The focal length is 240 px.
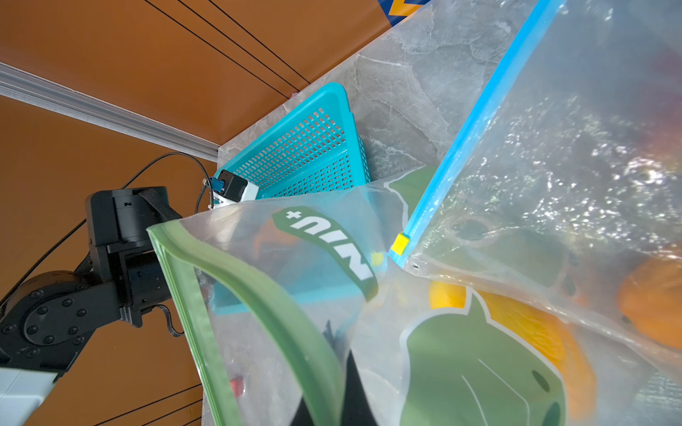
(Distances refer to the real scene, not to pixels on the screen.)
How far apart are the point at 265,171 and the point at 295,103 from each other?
0.17 metres

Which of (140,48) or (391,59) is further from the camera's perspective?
(140,48)

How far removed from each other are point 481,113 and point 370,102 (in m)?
0.31

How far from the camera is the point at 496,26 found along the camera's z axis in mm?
307

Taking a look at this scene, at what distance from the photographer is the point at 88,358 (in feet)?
1.61

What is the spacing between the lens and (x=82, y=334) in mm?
214

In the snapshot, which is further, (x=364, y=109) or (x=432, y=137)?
(x=364, y=109)

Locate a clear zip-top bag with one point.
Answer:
(281, 280)

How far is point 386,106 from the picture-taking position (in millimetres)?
391

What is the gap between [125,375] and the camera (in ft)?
1.73

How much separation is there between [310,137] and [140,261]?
0.908ft

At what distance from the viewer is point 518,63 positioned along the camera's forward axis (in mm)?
128

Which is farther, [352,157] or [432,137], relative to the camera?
[432,137]

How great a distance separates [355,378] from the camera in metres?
0.07

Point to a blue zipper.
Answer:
(479,110)

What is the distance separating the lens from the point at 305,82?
1.786 ft

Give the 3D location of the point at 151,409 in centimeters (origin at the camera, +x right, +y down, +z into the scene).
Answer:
(-41.9, 43.3, 54.9)

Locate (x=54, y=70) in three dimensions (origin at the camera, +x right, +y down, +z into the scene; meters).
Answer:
(-0.546, -0.252, 0.466)

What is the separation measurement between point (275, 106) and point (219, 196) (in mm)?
373
